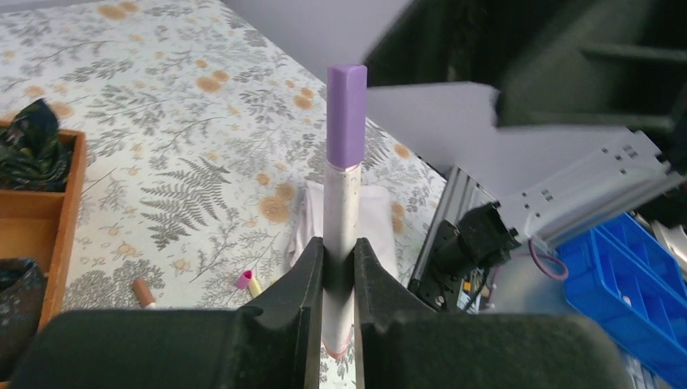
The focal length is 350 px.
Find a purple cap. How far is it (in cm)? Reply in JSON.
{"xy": [347, 76], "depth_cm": 9.9}
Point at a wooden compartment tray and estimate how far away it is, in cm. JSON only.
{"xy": [39, 214], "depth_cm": 34.9}
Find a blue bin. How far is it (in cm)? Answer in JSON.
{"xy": [623, 283], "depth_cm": 81.0}
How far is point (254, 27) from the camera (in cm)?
83.4
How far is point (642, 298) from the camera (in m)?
0.775
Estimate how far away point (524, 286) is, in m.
0.696
